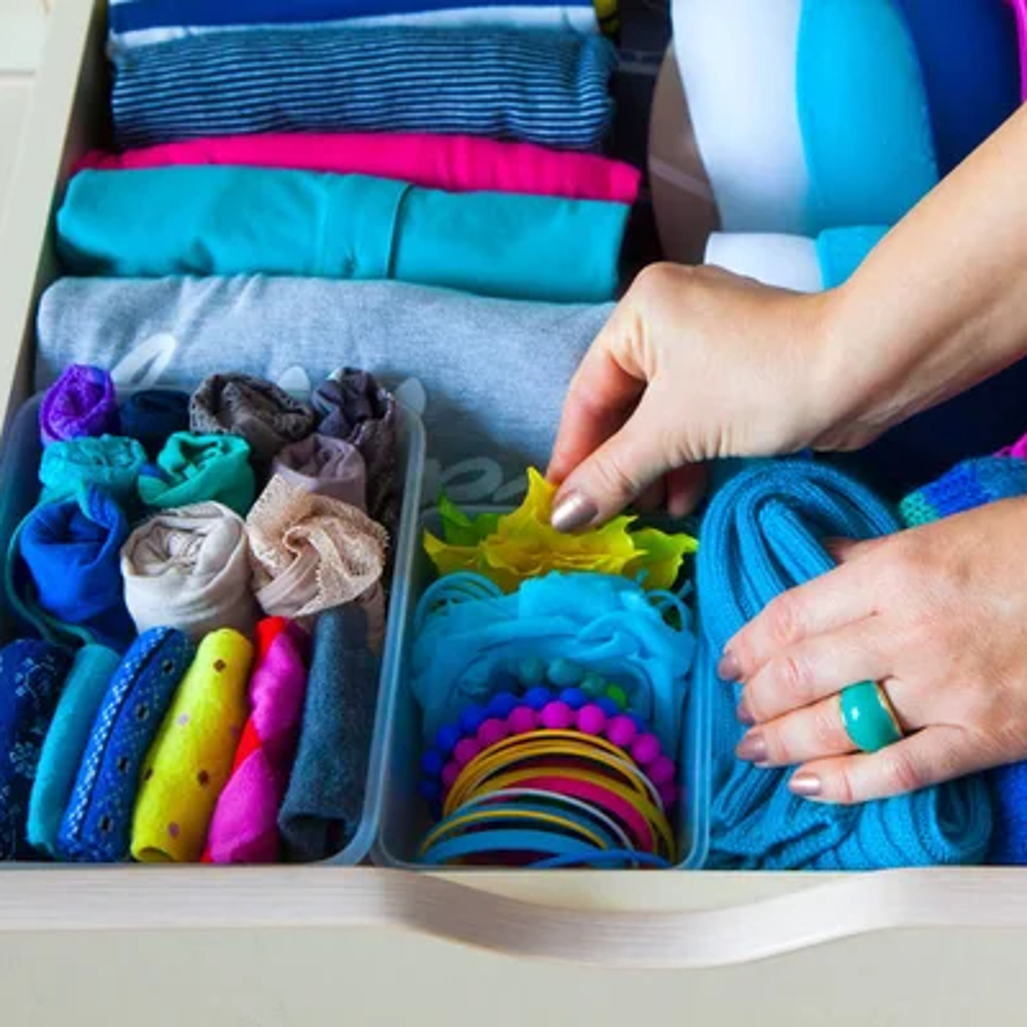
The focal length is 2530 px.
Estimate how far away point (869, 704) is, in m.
0.81
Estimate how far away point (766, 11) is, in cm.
99.6
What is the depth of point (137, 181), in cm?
97.7
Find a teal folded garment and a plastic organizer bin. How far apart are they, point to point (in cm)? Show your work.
Teal folded garment: pixel (340, 229), depth ≈ 97.2 cm
Plastic organizer bin: pixel (1, 632), depth ≈ 87.2 cm
Offset across the image ≈ 18.5 cm
Depth offset = 97.2 - 87.2 = 10.0 cm
Straight-line distance = sqrt(offset across the image^2 + depth offset^2) = sqrt(18.5^2 + 10.0^2) = 21.0 cm
